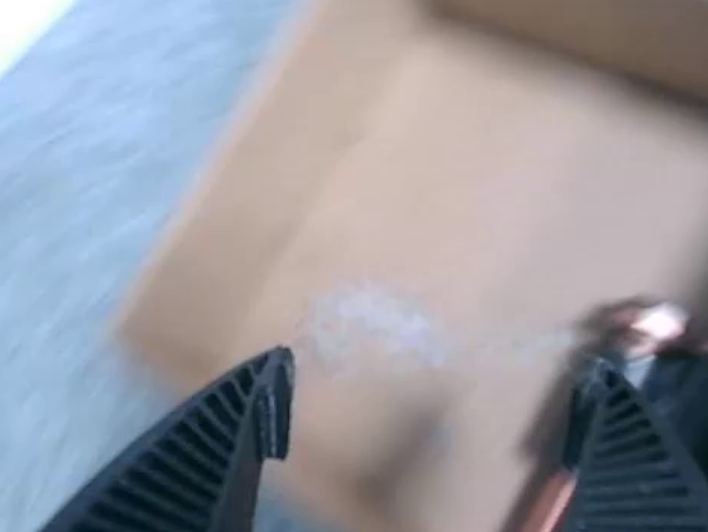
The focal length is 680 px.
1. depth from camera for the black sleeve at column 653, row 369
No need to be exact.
17 cm
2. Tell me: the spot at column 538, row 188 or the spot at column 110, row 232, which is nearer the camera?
the spot at column 538, row 188
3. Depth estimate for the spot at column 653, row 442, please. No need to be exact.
10 cm
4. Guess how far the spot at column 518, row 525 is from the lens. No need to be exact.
19 cm
